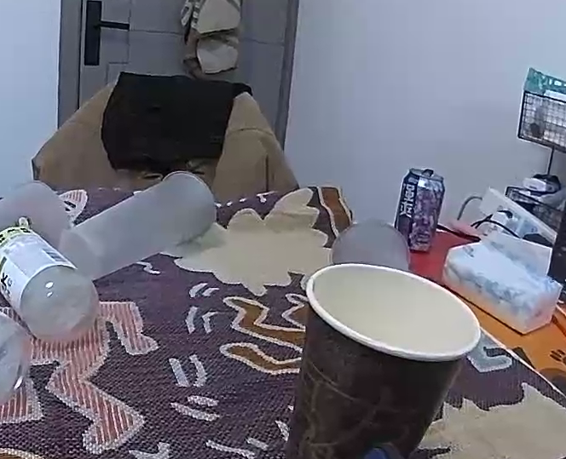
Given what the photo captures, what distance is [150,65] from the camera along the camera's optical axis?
1.83m

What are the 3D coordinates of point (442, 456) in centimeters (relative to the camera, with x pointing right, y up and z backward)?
(12.5, -15.8, -34.8)

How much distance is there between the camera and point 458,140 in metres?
1.35

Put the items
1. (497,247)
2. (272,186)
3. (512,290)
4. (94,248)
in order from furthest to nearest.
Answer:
(272,186) > (497,247) > (512,290) > (94,248)

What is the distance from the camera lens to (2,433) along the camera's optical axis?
28.2 cm

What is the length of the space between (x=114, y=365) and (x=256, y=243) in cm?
32.1

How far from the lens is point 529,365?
0.52 metres

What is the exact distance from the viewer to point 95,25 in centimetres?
168.1

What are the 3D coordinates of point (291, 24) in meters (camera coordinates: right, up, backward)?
(0.069, 0.833, -2.029)

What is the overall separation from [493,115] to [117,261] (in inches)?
41.61

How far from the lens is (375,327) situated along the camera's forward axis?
0.927ft

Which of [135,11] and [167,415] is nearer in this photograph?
[167,415]

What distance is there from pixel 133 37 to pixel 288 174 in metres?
1.00

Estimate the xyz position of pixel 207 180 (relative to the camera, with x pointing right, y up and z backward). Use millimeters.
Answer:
(-165, 109, -1157)

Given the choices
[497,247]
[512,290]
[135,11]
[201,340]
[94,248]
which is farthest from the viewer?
[135,11]

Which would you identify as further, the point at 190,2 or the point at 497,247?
the point at 190,2

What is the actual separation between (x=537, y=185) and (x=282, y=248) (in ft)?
1.96

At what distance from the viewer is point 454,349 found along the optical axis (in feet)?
0.78

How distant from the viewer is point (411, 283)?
0.29 meters

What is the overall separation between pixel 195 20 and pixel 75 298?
5.121 ft

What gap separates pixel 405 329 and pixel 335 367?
0.07 meters

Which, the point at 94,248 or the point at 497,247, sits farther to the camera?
the point at 497,247

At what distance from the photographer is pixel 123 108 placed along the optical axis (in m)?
1.16
